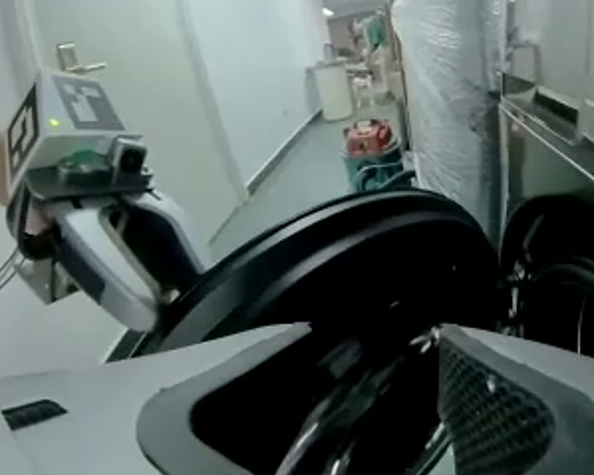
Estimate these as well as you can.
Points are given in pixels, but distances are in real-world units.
pixel 239,106 → pixel 259,156 length ... 0.42m
extra camera distance pixel 279,150 compared to pixel 239,106 ... 0.61m
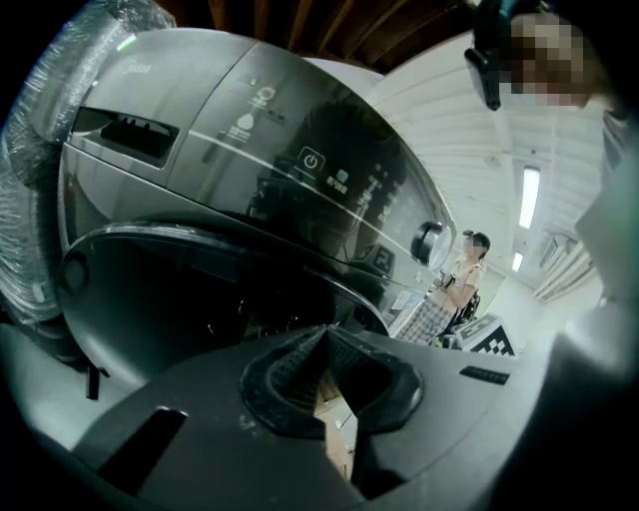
pixel 388,138 → pixel 281,175 length ... 0.10m
extra camera distance pixel 405,332 compared to pixel 281,175 ... 1.18m
